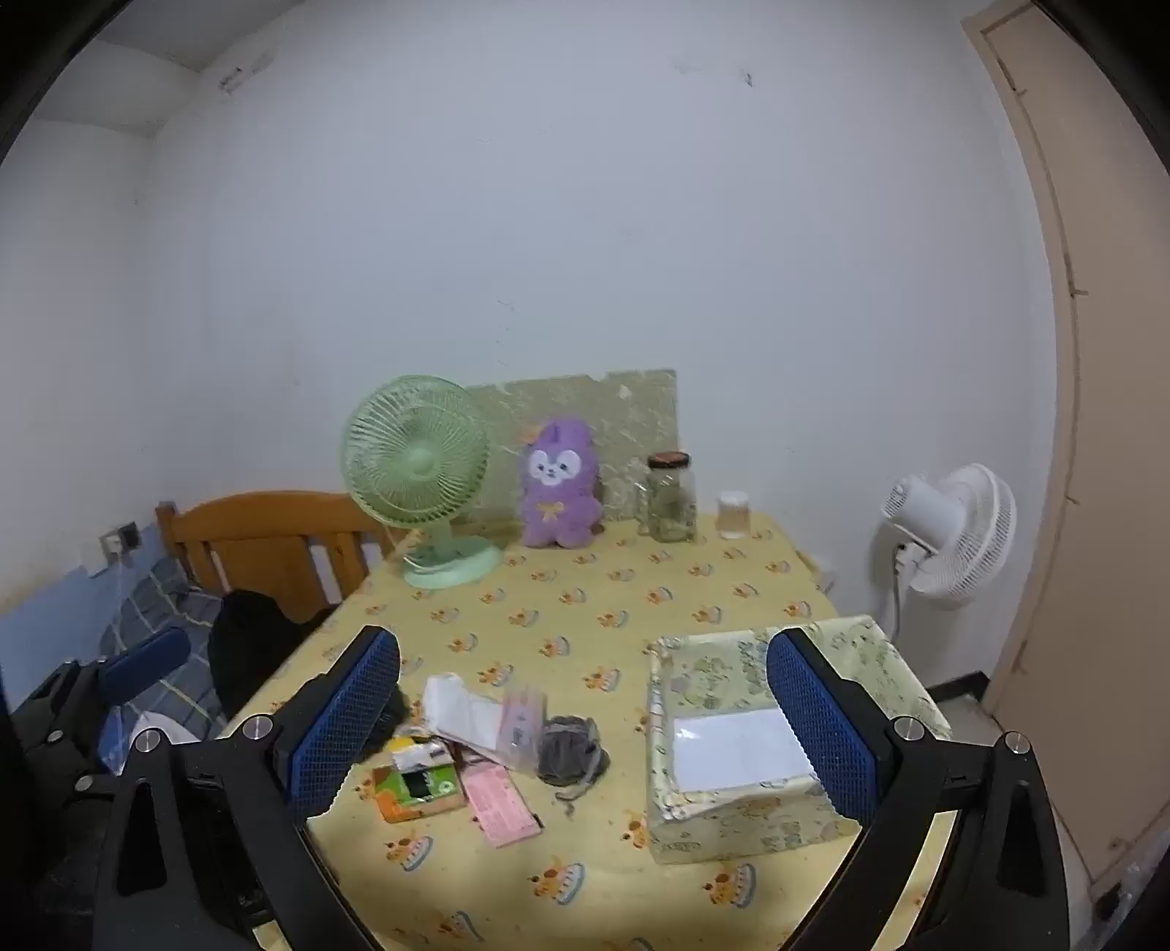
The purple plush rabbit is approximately 12.9 centimetres in width.
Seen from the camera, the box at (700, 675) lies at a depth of 35.0 centimetres.
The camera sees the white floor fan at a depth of 61.4 centimetres.
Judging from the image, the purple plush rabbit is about 22.8 centimetres long.
